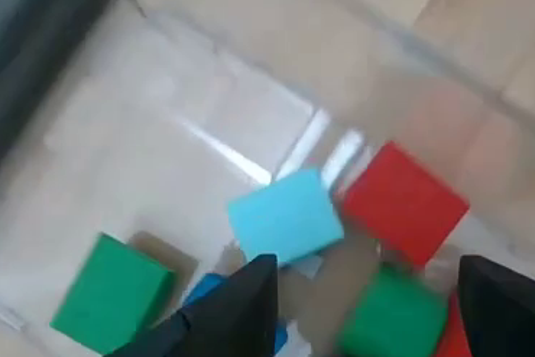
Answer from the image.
**Imagine wiping the image blank with a sideways stroke beginning at the right border. Does the green block at (123, 285) vanish ahead of the centre point?**
no

**If the green block at (123, 285) is the target, is a leftward correction in the camera view the wrong move?**
no

